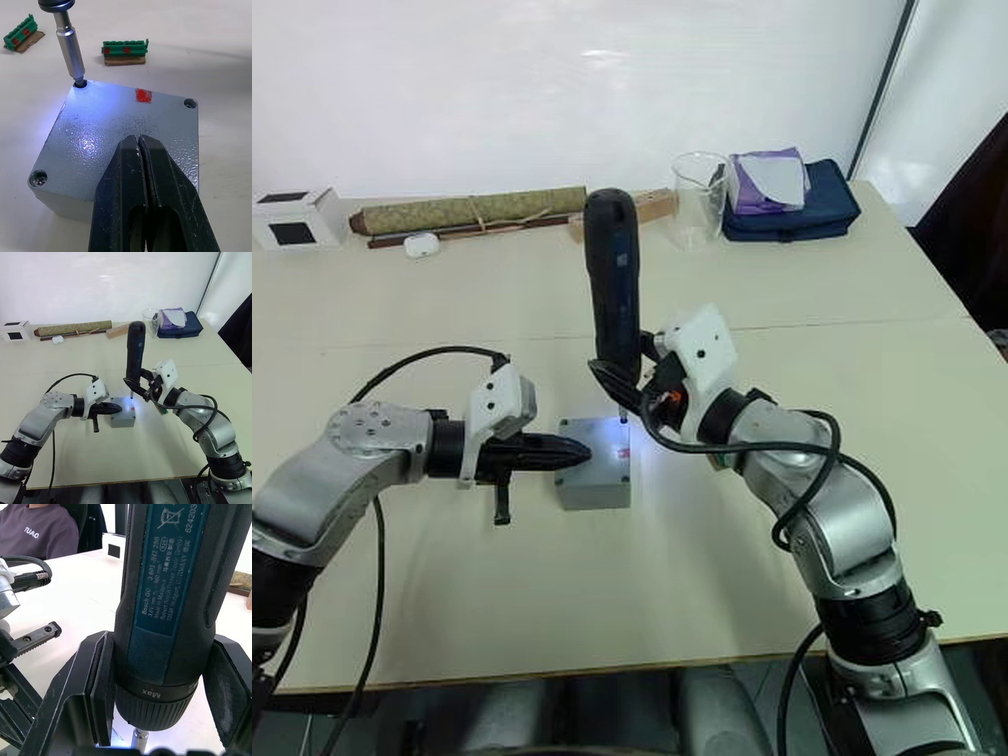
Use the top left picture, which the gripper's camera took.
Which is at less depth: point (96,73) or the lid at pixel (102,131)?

The lid at pixel (102,131).

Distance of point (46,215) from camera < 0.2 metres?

yes

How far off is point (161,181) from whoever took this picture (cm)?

I'd estimate 6 centimetres.

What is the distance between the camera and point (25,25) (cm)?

Estimated at 22 centimetres.

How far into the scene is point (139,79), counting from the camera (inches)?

It's about 8 inches away.

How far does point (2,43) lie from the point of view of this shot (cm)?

Depth: 23 centimetres.

